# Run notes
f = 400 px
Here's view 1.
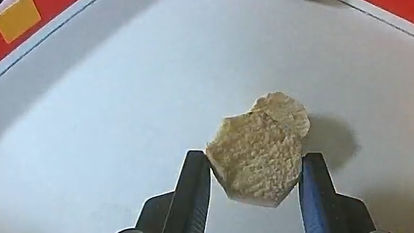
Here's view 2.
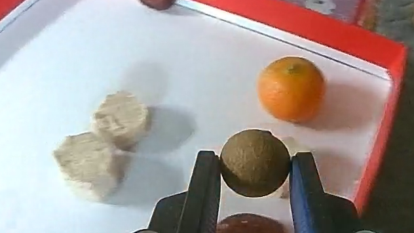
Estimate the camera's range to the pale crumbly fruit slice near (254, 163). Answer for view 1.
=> 0.114 meters
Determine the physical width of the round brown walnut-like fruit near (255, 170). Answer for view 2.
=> 0.022 meters
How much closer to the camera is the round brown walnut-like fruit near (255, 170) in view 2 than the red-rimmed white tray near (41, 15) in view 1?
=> 0.088 meters
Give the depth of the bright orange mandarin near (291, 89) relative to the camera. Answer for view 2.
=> 0.194 meters
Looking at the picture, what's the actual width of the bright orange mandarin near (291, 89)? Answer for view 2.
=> 0.035 meters
